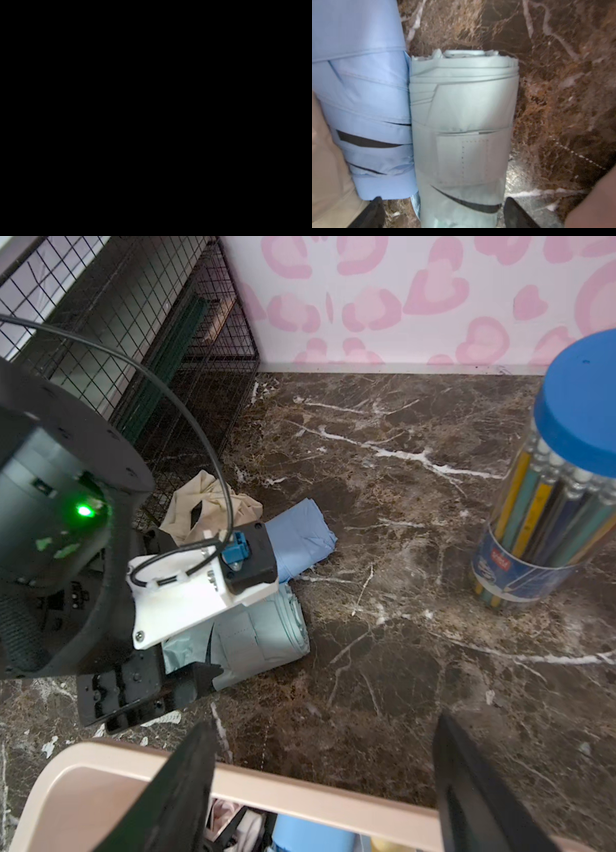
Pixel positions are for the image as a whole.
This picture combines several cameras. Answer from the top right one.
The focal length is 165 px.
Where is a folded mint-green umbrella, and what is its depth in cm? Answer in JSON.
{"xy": [462, 144], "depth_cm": 9.3}
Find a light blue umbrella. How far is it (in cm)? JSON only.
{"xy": [360, 93], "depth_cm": 9.7}
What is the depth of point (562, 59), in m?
0.114
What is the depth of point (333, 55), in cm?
9.1
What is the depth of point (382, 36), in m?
0.092
